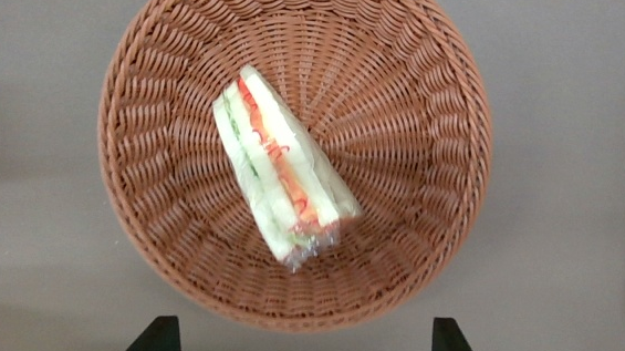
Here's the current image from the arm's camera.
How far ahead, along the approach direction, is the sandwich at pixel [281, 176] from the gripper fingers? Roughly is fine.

12 cm.

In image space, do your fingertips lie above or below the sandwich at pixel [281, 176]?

Below.

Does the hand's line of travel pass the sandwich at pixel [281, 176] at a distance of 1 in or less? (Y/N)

N

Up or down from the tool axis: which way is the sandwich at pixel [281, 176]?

Up.

